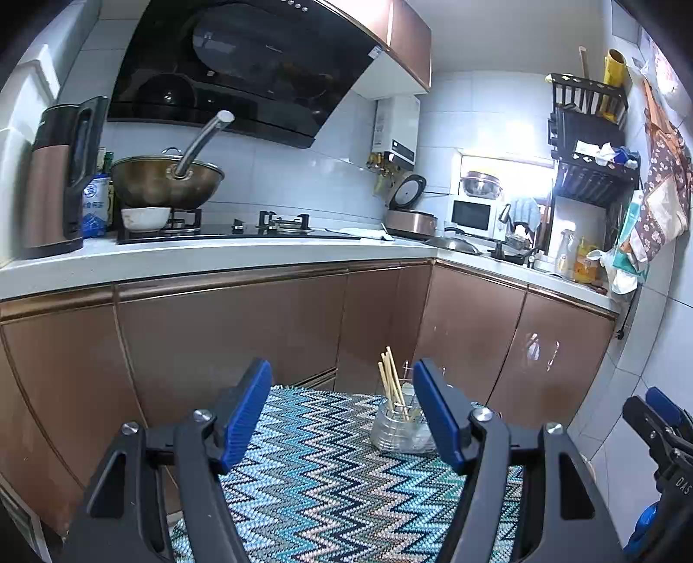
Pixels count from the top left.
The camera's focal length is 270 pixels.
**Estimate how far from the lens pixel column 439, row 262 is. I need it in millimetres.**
approx. 1152mm

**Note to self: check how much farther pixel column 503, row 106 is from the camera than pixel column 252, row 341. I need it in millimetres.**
approx. 658mm

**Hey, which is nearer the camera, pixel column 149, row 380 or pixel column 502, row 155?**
pixel column 149, row 380

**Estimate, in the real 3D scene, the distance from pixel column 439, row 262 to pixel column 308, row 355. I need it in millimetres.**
approx. 763mm

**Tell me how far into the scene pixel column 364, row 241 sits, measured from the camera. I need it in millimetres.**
approx. 826mm

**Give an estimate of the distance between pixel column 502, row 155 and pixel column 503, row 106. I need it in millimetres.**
approx. 372mm

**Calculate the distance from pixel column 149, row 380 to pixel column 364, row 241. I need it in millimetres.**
approx. 697mm

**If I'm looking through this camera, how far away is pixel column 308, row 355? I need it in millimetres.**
approx. 701mm

